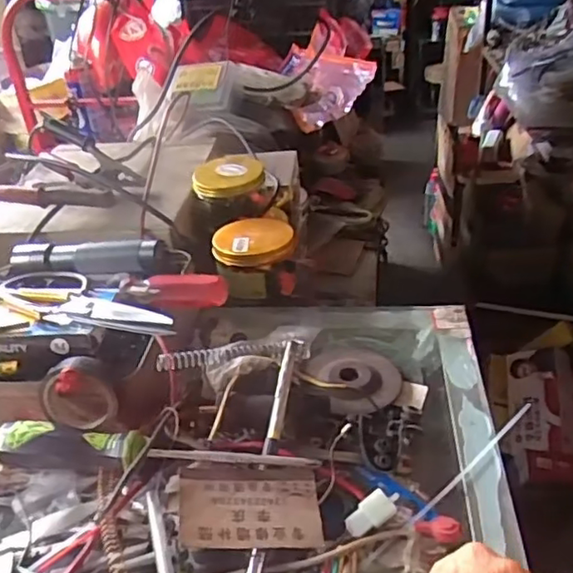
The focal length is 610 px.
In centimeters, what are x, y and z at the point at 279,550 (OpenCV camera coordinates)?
(-0.5, 16.0, 36.8)

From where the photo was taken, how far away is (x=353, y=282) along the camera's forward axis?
864 millimetres

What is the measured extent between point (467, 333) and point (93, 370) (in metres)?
0.333

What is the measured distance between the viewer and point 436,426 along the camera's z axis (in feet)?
1.539

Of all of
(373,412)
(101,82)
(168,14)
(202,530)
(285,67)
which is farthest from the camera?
(168,14)

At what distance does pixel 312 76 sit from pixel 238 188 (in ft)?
1.919

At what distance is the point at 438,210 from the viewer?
110.80 inches

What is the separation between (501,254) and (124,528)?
1.696 metres

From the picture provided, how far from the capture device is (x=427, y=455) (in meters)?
0.444

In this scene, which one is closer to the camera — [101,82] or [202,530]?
[202,530]

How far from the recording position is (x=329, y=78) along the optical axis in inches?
46.70

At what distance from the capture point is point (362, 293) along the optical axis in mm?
846

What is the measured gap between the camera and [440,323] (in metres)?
0.586

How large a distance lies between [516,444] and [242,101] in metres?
0.919

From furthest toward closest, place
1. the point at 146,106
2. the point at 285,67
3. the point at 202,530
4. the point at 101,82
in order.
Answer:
the point at 101,82 > the point at 285,67 > the point at 146,106 > the point at 202,530

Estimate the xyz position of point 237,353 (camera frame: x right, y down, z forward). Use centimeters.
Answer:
(-3.8, 5.2, 47.9)

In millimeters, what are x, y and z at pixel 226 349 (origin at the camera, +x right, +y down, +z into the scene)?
(-47, 50, 481)

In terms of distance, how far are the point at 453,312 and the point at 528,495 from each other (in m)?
0.778

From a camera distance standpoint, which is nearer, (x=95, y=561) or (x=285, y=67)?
(x=95, y=561)

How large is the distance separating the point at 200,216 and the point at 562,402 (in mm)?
980

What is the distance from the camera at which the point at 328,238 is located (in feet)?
3.041

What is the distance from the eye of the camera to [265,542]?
36.7 cm

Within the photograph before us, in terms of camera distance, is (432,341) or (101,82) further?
(101,82)
